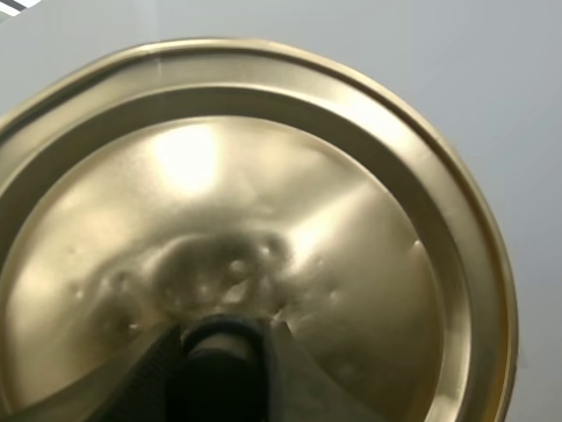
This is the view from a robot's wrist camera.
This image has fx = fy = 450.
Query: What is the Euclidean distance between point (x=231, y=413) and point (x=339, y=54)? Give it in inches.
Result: 10.3
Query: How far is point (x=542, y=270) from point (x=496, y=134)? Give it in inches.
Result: 4.1
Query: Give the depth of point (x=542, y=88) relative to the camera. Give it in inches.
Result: 12.7
